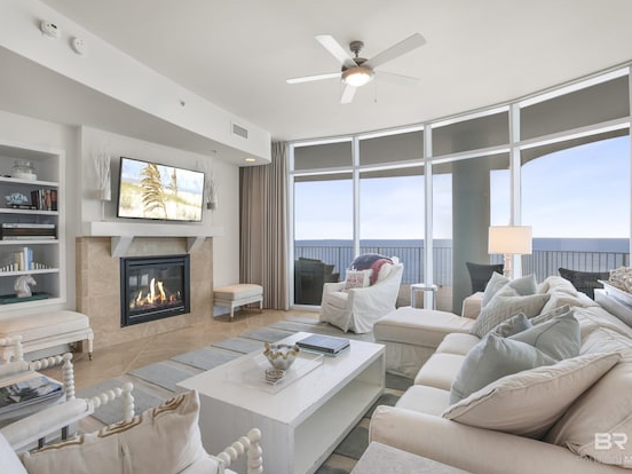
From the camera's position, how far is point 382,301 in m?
4.40

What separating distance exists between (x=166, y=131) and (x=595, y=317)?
3.79 m

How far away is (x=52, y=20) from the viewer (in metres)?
2.23

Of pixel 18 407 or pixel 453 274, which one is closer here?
pixel 18 407

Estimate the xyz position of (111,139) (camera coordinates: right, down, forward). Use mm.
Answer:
(-2217, -1059, 3610)

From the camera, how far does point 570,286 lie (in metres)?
2.37

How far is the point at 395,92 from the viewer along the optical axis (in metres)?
3.62

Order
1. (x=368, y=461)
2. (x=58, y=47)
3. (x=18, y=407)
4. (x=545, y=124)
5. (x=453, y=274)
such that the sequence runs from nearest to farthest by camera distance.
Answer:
(x=368, y=461) < (x=18, y=407) < (x=58, y=47) < (x=545, y=124) < (x=453, y=274)

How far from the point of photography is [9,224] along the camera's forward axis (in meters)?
3.00

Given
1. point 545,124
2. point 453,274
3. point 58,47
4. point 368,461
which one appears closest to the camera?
point 368,461

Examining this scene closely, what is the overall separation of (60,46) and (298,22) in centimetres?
166

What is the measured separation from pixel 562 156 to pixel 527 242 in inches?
49.7

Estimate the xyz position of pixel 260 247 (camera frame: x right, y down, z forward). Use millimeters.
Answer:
(-913, 179, 5510)

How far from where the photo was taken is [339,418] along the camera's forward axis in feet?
6.59

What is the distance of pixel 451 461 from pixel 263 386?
1028 millimetres

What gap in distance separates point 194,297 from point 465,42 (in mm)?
4135

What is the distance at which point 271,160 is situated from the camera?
5.41 metres

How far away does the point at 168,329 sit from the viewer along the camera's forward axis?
13.8 ft

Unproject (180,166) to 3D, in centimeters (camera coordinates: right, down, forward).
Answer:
(-178, -92, 440)

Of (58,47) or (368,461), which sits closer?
(368,461)

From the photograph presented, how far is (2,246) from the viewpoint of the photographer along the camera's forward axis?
10.4ft

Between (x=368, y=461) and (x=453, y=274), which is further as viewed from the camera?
(x=453, y=274)

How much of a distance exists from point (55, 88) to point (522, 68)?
396cm
